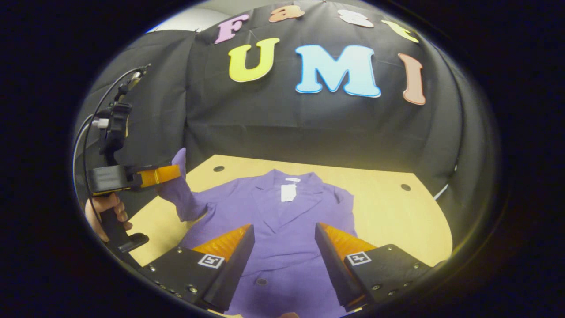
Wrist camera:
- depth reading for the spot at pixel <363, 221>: 0.311 metres
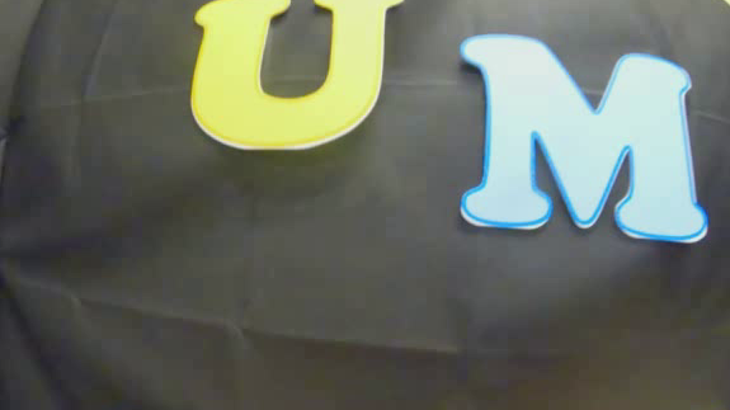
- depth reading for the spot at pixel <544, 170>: 0.527 metres
